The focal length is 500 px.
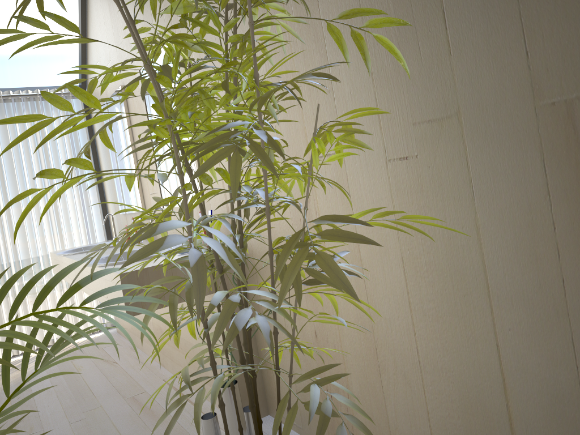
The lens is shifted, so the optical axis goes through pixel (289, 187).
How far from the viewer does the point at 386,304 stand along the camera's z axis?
4.80 feet

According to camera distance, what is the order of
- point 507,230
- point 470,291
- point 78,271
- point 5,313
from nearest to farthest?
point 507,230, point 470,291, point 78,271, point 5,313

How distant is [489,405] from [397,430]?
40cm

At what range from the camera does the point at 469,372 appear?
1238mm

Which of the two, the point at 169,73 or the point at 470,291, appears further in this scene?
the point at 470,291

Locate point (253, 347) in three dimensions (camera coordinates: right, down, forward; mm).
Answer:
(-163, 715, 2238)

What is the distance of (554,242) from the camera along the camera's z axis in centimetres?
100

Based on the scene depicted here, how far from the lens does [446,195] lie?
1.22m

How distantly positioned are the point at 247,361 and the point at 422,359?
1.76ft

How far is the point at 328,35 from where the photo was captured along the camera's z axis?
4.92 feet

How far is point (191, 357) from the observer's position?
2.64 metres

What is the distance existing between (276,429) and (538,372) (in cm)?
58

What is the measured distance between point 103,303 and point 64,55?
14468mm

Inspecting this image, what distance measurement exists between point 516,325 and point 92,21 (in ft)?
12.5

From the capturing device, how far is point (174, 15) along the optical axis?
248cm

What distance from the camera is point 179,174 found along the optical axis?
2.92 feet

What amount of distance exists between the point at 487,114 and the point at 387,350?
0.77 metres

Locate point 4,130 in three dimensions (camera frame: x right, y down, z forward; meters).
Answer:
(-2.27, -0.45, 3.98)

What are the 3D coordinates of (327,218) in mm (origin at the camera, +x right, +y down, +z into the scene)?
(61, 52, 826)

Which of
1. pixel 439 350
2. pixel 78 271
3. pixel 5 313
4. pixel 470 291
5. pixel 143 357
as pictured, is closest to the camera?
pixel 470 291

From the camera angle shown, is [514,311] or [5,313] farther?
[5,313]

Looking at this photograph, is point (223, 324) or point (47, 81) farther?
point (47, 81)

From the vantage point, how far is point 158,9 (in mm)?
2655
